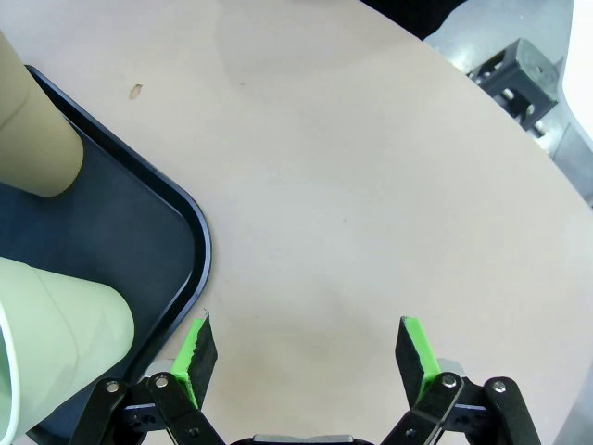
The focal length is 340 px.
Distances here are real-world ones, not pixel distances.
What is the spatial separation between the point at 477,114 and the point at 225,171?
259mm

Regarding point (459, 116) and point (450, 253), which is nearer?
point (450, 253)

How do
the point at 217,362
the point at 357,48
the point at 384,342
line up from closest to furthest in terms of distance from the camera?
the point at 217,362
the point at 384,342
the point at 357,48

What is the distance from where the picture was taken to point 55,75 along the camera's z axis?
0.254 m

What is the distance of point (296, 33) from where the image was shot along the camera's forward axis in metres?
0.289

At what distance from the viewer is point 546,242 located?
286mm

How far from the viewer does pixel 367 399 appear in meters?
0.241

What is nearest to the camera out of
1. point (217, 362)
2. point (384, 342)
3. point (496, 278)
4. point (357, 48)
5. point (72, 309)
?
point (72, 309)

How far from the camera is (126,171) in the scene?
0.810 ft

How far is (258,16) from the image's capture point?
28.9 cm

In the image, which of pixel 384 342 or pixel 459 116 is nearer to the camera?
pixel 384 342

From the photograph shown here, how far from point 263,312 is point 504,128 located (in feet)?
1.011

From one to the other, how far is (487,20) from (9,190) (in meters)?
2.055

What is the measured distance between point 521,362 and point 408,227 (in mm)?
184

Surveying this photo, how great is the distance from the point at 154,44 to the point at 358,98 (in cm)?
20.4

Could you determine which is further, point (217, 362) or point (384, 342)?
point (384, 342)

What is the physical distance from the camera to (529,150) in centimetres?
30.4

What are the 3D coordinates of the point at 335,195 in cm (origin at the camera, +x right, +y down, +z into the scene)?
(3.1, -2.9, 26.5)

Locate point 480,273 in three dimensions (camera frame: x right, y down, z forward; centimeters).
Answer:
(16.5, 3.8, 27.0)

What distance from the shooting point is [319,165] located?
0.268m

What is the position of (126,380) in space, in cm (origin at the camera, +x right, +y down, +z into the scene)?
(-13.1, 11.5, 21.8)

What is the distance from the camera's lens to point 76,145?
231 mm

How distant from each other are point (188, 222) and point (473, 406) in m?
0.220
